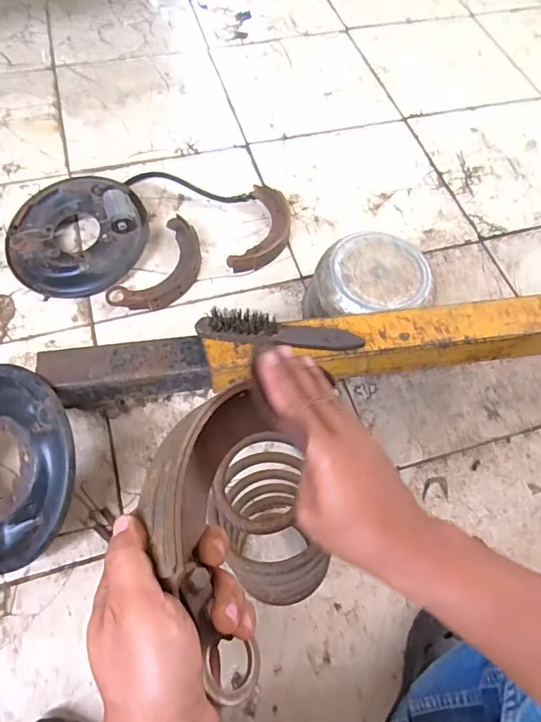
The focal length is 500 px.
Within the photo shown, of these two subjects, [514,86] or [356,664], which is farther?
[514,86]

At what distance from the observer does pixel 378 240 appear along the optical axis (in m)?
0.865

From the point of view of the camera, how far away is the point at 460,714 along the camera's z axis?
458 millimetres

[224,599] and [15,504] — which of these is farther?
[15,504]

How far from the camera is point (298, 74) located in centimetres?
127.8

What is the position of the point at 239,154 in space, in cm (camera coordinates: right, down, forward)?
(-7.0, -47.0, 112.7)

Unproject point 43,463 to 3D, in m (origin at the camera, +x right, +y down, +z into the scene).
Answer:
(-0.301, 0.136, 0.658)

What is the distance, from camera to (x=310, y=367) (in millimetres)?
371

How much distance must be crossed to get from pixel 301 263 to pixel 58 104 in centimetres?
73.0

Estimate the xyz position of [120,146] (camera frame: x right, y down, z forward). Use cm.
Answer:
(-33.9, -48.3, 111.8)

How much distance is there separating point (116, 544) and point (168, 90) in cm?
122.7

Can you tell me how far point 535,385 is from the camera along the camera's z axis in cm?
88.8

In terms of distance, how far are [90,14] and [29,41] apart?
18.9 centimetres

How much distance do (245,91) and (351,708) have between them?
1277 mm

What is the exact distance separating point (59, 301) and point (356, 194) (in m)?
0.654

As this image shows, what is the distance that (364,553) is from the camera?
0.994 ft

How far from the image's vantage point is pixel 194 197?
1.058m

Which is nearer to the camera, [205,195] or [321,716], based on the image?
[321,716]

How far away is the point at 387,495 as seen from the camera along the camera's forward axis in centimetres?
30.7

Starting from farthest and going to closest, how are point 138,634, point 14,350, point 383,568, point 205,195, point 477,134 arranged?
point 477,134
point 205,195
point 14,350
point 383,568
point 138,634

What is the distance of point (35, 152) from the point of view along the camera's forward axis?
1092 millimetres

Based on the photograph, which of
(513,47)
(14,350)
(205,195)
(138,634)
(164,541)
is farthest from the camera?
(513,47)

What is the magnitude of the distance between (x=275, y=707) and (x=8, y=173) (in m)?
1.101
